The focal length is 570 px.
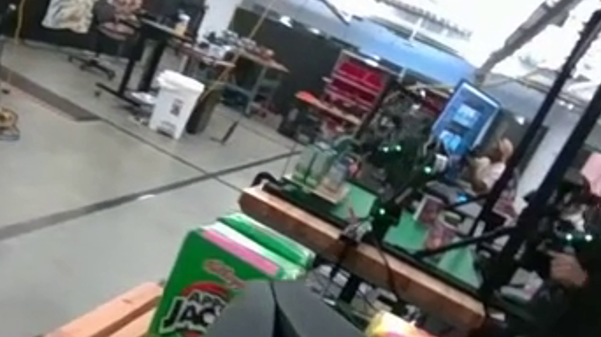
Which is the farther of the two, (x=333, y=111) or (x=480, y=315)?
(x=333, y=111)

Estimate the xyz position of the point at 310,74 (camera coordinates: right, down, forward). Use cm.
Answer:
(7.4, -89.8, 563.5)

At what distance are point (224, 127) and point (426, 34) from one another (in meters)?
2.165

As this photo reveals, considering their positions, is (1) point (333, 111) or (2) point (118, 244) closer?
(2) point (118, 244)

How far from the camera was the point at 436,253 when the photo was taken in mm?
1763

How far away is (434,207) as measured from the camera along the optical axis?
2091 mm

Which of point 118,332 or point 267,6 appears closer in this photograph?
point 118,332

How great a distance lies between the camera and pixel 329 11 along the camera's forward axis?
17.864ft

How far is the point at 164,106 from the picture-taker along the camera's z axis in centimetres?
521.0

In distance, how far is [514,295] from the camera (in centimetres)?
166.8

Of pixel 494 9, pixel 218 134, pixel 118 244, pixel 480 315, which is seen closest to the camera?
pixel 480 315

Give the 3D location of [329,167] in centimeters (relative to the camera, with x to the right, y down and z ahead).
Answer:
(9.2, 0.0, 196.8)

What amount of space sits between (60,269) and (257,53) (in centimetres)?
359.2

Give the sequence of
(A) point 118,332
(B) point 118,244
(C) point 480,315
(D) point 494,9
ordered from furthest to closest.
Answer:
(D) point 494,9 > (B) point 118,244 > (C) point 480,315 > (A) point 118,332

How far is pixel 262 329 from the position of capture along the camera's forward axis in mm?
79

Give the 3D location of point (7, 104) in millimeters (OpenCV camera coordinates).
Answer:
(-2244, -500, 4150)

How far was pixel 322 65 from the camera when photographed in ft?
18.385

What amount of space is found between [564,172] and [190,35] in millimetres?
4488

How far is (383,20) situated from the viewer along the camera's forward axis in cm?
534.8

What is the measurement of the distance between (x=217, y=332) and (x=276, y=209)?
1.594m

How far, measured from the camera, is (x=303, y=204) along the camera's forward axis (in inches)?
69.90

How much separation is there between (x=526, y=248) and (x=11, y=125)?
10.996 ft

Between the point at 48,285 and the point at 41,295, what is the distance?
0.096m
